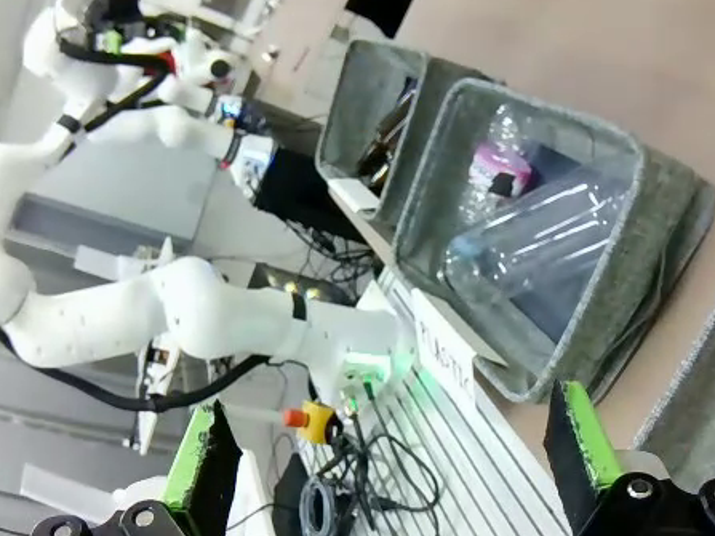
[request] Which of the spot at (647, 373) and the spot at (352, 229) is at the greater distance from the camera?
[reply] the spot at (352, 229)
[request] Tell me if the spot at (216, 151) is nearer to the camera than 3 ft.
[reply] nope
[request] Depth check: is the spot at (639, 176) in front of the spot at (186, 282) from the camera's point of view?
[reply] yep
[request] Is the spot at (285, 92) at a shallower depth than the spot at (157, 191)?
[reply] yep
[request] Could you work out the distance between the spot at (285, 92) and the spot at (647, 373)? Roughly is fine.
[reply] 6 ft
